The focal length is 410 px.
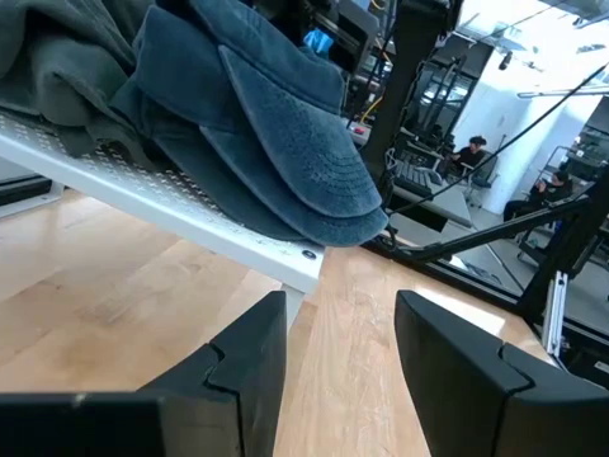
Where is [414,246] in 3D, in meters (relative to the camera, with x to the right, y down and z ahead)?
(0.215, 0.036, 0.809)

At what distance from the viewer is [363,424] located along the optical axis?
1.096 feet

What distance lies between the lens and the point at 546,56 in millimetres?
4006

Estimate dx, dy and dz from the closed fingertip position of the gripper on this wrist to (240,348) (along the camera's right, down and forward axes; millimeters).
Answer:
(-21, 1, -37)

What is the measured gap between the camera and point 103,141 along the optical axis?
255mm

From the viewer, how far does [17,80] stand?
0.25 meters

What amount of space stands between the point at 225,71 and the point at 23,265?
0.26 metres

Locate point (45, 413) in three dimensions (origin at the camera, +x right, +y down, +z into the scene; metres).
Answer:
(-0.023, 0.016, 0.035)

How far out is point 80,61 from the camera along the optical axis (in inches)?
8.99

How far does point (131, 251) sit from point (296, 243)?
242 mm

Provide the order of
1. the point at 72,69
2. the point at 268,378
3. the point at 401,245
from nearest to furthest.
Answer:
the point at 268,378
the point at 72,69
the point at 401,245

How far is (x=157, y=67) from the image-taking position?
0.23 metres

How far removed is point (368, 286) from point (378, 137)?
0.26 meters

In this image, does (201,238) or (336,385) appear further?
(336,385)

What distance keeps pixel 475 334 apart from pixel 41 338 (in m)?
0.31

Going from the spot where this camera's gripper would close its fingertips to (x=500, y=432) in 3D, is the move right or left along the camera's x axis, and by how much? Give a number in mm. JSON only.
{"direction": "right", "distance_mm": 19}

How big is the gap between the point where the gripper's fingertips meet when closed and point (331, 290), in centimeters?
42.6

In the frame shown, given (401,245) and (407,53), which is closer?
(407,53)

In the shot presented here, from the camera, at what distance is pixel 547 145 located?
3864mm

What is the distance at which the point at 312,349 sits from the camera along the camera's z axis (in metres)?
0.40

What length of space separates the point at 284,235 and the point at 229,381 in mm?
201

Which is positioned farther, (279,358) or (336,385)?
(336,385)

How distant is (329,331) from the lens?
1.438 ft

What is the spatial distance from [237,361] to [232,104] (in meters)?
0.20

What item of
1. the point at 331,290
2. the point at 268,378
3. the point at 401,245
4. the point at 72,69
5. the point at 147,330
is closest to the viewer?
the point at 268,378

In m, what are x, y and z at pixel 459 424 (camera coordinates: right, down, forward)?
(0.027, 0.034, 0.071)

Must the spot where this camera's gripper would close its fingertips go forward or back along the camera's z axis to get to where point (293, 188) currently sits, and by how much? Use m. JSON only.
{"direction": "forward", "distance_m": 0.143}
